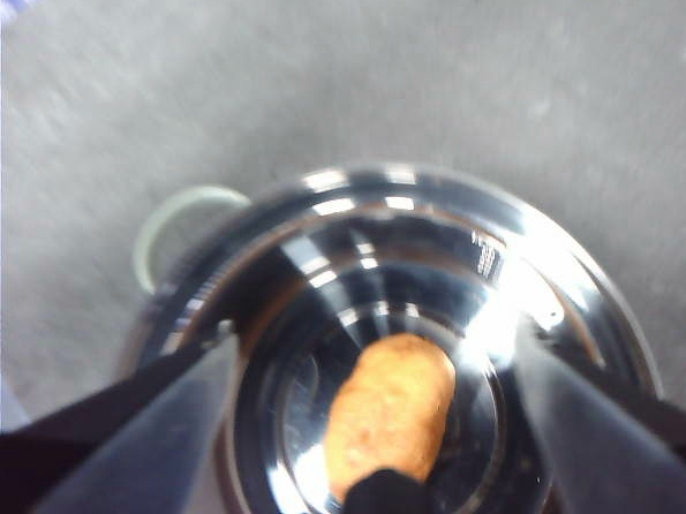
Along the gripper's forward direction, how far do the fingertips have left to the orange-brown potato at (391, 417)? roughly 9.5cm
Tell me the sideways distance I'd have to cover to line up with the orange-brown potato at (391, 417). right: 0.7cm
